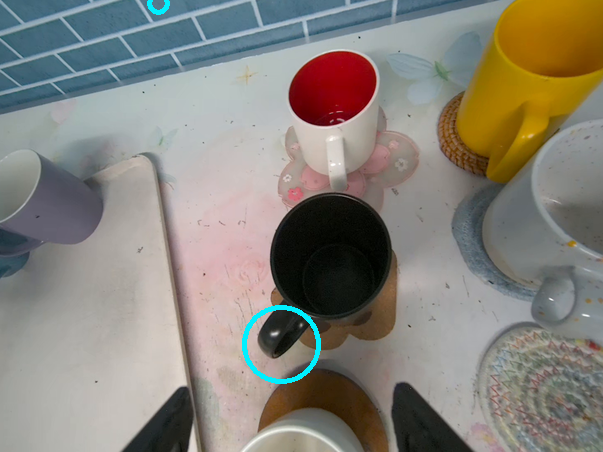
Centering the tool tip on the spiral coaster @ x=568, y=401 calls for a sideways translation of 21.2 cm to the right.
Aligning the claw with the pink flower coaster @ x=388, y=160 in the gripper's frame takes 11.1 cm to the right and 2.1 cm up.
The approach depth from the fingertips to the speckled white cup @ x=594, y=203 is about 15.0 cm.
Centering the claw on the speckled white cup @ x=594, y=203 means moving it 24.5 cm to the right and 1.1 cm up.
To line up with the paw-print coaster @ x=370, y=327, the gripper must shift right.
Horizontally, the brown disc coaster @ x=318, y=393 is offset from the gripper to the right.
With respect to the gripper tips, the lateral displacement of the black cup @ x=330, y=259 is 4.3 cm to the right.
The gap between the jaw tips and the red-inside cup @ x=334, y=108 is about 29.2 cm.
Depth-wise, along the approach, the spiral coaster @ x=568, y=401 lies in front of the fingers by 7.5 cm.
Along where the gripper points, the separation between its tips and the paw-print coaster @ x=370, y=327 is 13.4 cm.
